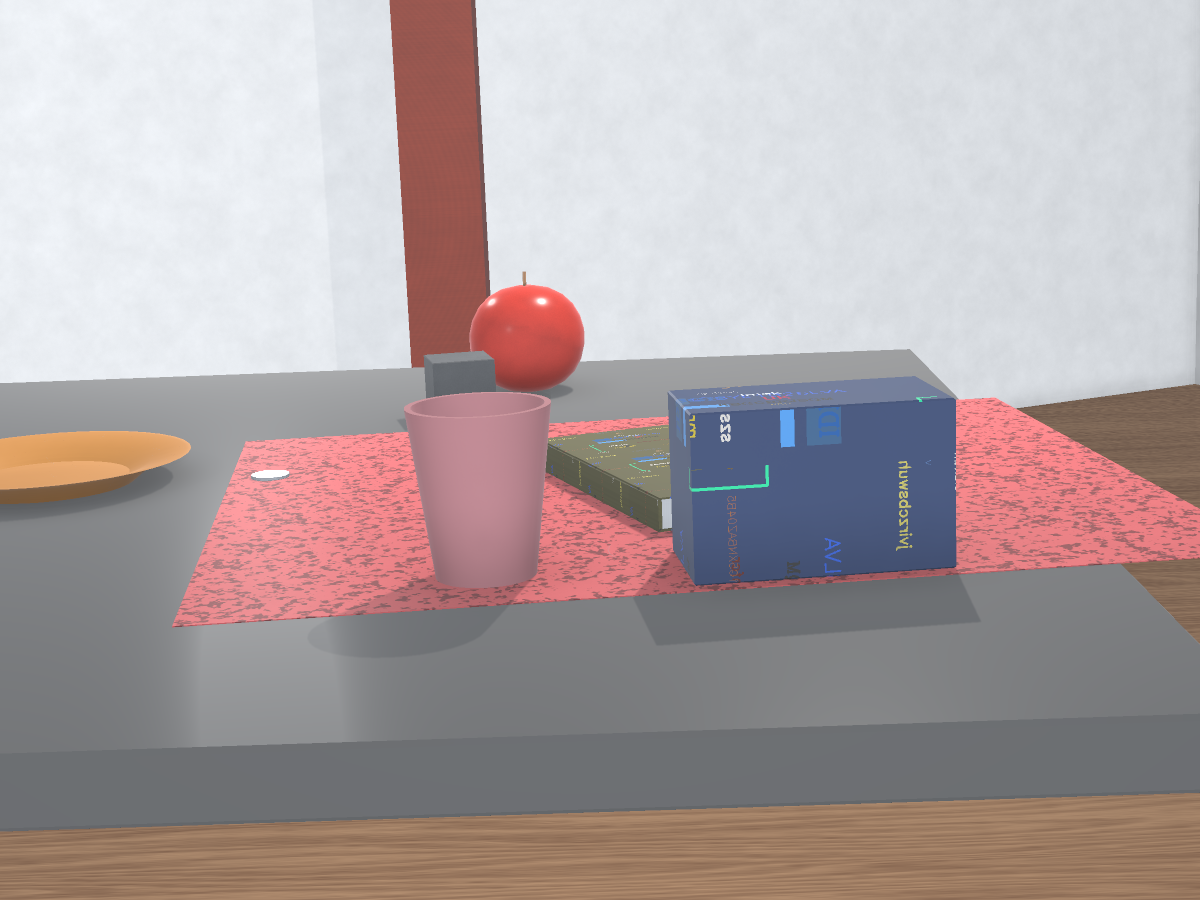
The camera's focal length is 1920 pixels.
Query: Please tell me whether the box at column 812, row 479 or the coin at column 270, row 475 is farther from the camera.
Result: coin
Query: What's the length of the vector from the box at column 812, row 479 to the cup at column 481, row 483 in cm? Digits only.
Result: 14.8
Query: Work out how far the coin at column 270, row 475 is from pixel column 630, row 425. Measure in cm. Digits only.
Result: 24.7
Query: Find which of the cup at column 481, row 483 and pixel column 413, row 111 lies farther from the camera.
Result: pixel column 413, row 111
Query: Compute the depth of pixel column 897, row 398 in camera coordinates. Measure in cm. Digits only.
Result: 86.6
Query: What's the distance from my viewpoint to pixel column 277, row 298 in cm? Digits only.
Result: 375.8
